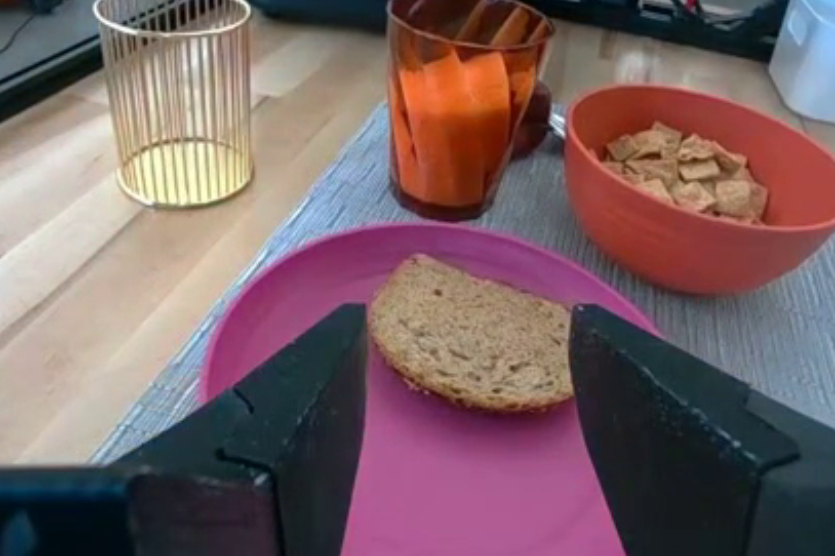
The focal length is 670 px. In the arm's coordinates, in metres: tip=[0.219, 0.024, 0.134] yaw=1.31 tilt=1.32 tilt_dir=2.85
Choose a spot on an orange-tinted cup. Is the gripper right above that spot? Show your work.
Orange-tinted cup: at (460, 99)
Spot straight below the gripper: below the picture
Error right in the picture: about 0.022 m
Error up in the picture: about 0.227 m
Picture right, in the arm's axes = (cos(yaw), sin(yaw)) = (cos(1.31), sin(1.31)) = (0.258, 0.966)
Picture up, in the arm's axes = (-sin(yaw), cos(yaw)) = (-0.966, 0.258)
Move = error right * picture right + error up * picture up = 0.022 * (0.258, 0.966) + 0.227 * (-0.966, 0.258) = (-0.214, 0.080) m
New position = tip + move = (0.219, 0.024) + (-0.214, 0.080) = (0.005, 0.104) m
Distance to move = sqrt((-0.214)^2 + 0.080^2) = 0.228 m
Lined up (within 0.02 m)? 0.228 >= 0.02, so no
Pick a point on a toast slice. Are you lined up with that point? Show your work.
Toast slice: at (470, 333)
Spot straight below the gripper: below the picture
Error right in the picture: about 0.031 m
Error up in the picture: about 0.125 m
Picture right, in the arm's axes = (cos(yaw), sin(yaw)) = (cos(1.31), sin(1.31)) = (0.258, 0.966)
Picture up, in the arm's axes = (-sin(yaw), cos(yaw)) = (-0.966, 0.258)
Move = error right * picture right + error up * picture up = 0.031 * (0.258, 0.966) + 0.125 * (-0.966, 0.258) = (-0.113, 0.062) m
New position = tip + move = (0.219, 0.024) + (-0.113, 0.062) = (0.106, 0.086) m
Distance to move = sqrt((-0.113)^2 + 0.062^2) = 0.129 m
Lined up (within 0.02 m)? 0.129 >= 0.02, so no
